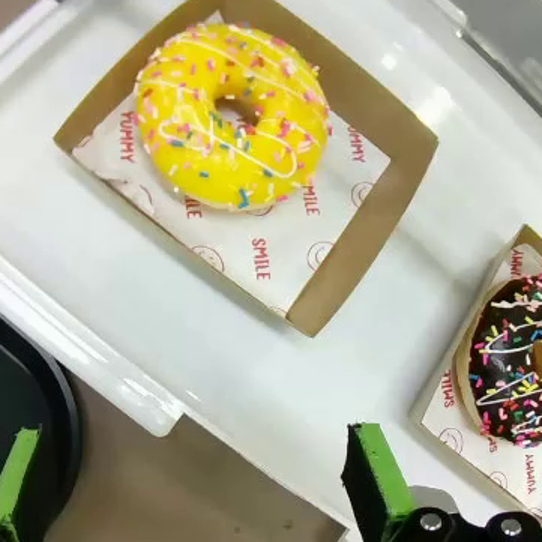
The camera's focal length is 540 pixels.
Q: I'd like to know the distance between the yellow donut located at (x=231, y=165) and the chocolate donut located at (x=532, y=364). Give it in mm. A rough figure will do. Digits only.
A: 181
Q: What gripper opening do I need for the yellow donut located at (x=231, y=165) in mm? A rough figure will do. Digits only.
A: 87
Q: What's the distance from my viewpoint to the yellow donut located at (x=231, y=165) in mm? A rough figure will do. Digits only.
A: 228
